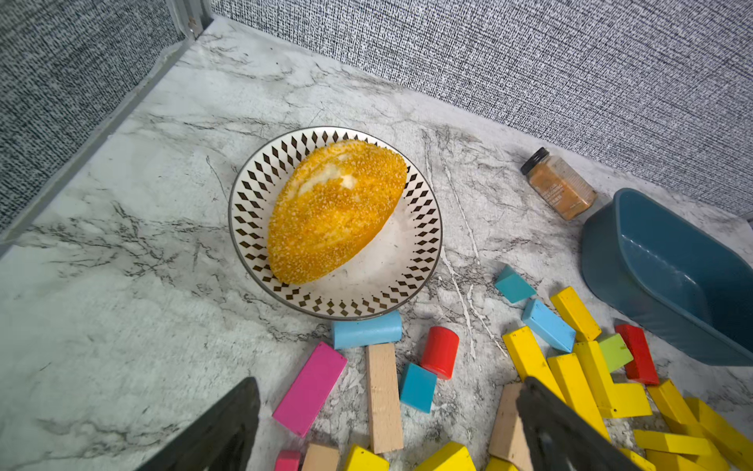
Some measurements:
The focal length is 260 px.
Is the pink block sitting left or right of the fingertips?
Options: left | right
Answer: left
in gripper frame, up/down to the plain wood bar?
Options: up by 11.7 centimetres | down by 11.7 centimetres
Answer: down by 11.7 centimetres
After a 4 centimetres push forward along its pointing axis, is the end effector still shy of the plain wood bar?
Options: Yes | No
Answer: Yes
What distance along the pointing axis separates the jaws from the pink block?
Options: 3.5 centimetres | 7.2 centimetres
Answer: 7.2 centimetres
